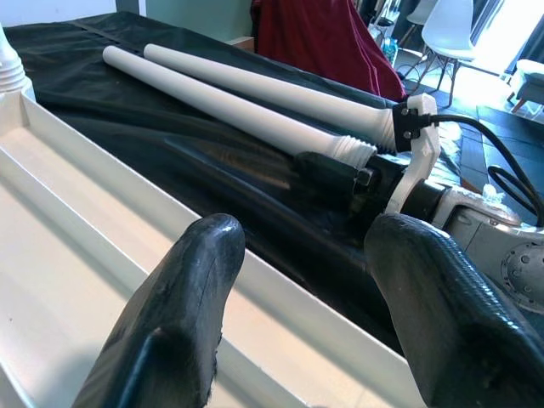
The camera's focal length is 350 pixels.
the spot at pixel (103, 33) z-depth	68.1 centimeters
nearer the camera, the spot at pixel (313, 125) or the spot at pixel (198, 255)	The spot at pixel (198, 255)
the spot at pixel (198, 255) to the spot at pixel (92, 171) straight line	29.8 centimeters
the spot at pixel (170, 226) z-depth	28.4 centimeters
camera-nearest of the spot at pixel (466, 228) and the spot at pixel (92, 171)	The spot at pixel (466, 228)
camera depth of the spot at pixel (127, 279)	23.7 centimeters
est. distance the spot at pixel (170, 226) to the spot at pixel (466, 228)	23.6 centimeters
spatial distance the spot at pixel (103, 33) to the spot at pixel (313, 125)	50.4 centimeters
